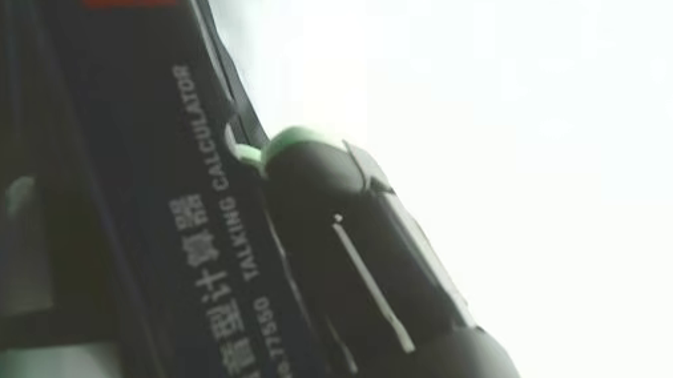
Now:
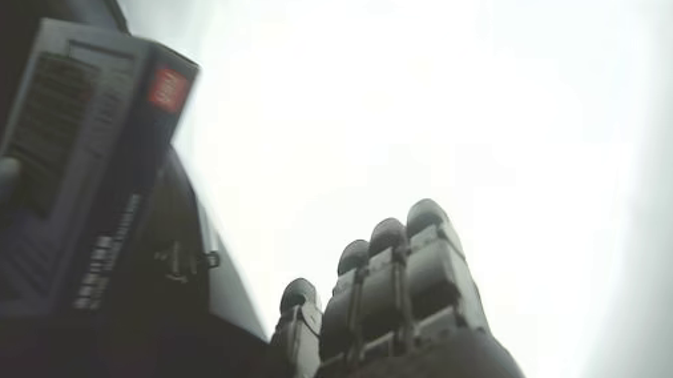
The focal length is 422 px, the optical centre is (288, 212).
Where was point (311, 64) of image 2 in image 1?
[433, 22]
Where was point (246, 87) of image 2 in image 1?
[342, 65]
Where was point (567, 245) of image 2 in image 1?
out of view
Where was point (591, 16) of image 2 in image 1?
out of view
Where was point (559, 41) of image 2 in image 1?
out of view
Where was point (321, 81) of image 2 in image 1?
[446, 45]
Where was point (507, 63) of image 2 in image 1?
out of view
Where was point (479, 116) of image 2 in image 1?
out of view
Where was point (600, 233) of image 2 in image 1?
out of view
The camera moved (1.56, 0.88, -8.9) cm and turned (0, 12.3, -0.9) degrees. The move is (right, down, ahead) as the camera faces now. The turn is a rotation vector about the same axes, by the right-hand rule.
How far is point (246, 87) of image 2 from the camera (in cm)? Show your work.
Match in image 1: (342, 65)
Lens distortion: small
Corrected for the turn = (342, 65) rotated by (0, -12.3, 0.9) degrees = (253, 66)
Shift in y = 66 - 87 = -21 px
Pixels from centre = 66 - 212 = -146 px
Depth = (focal length * move down - pixels from centre * move ahead) / shift = (422 * 0.88 - (-146) * (-8.9)) / (-21) = (371.36 - 1299.4) / (-21) = -928.04 / (-21) = 44.2 cm
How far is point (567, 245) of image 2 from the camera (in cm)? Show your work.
Match in image 1: out of view, so can't triangulate
Depth by eye ≈ 31.5 cm
